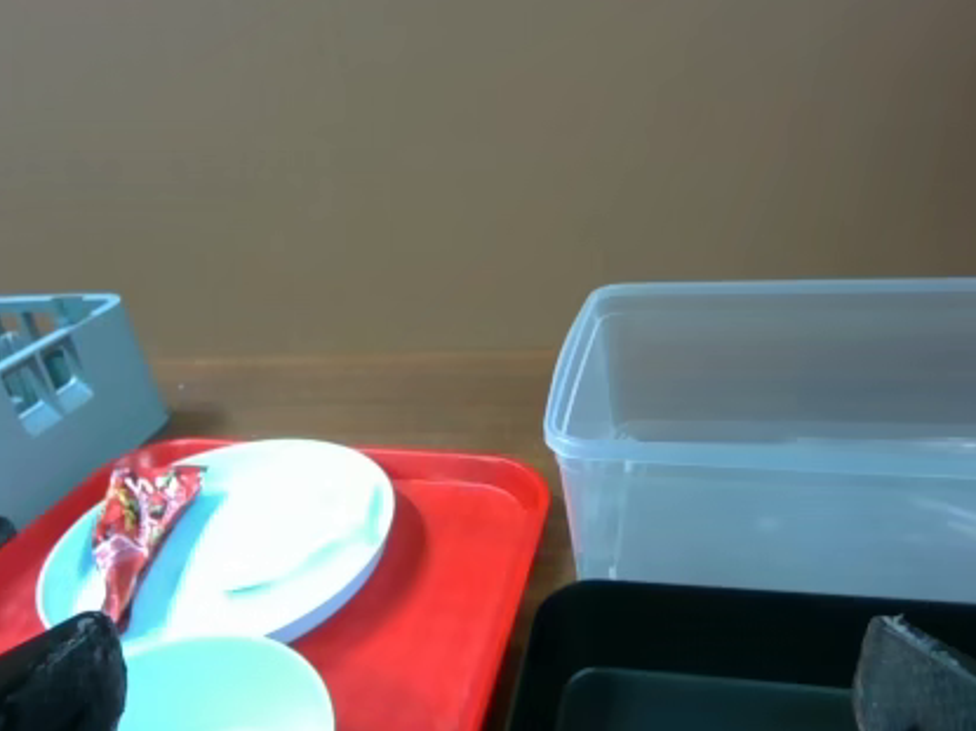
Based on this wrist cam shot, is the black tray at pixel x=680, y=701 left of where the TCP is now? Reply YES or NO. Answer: NO
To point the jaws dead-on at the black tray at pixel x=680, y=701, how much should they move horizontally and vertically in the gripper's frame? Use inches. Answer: right 3.0, then down 6.9
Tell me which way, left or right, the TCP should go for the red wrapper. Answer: left
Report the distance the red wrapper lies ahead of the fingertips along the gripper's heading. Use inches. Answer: 11.7
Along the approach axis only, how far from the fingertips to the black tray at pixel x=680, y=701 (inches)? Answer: 6.0
